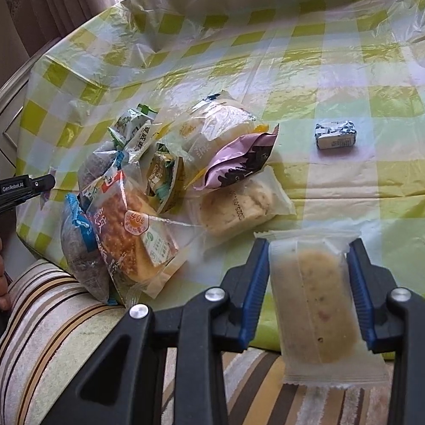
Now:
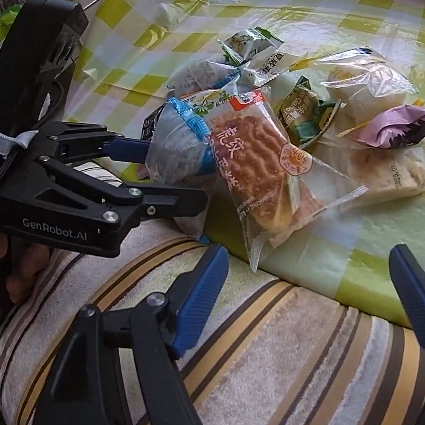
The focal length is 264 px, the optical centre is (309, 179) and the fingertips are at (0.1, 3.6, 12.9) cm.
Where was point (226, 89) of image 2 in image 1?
[107, 174]
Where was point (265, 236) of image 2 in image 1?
[137, 289]
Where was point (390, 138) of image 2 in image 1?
[220, 176]
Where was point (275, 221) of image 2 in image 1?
[141, 275]
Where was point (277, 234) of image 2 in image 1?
[147, 285]
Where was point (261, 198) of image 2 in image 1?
[118, 259]
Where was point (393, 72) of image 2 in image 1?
[231, 109]
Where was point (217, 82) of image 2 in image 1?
[106, 168]
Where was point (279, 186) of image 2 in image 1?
[134, 247]
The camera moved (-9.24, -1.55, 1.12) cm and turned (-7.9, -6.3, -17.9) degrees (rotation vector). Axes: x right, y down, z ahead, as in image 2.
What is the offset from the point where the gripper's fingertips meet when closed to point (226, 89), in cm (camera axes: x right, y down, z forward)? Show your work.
Match in image 1: (107, 174)
Lens distortion: too large to triangulate
Depth ~ 21.0 cm
Right of the camera ~ -7.1 cm
Down from the camera ~ -7.7 cm
Offset = (right, down, depth) - fingertips = (-7.1, -7.7, 21.0) - (0.1, 3.6, 12.9) = (-7.2, -11.3, 8.1) cm
Between the fingers? no
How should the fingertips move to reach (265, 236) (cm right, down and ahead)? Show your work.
Match in image 1: (137, 289)
Lens distortion: too large to triangulate
Depth ~ 15.5 cm
Right of the camera ~ -2.6 cm
Down from the camera ~ 3.5 cm
Offset = (right, down, depth) - fingertips = (-2.6, 3.5, 15.5) - (0.1, 3.6, 12.9) = (-2.7, -0.1, 2.6) cm
Between the fingers? no
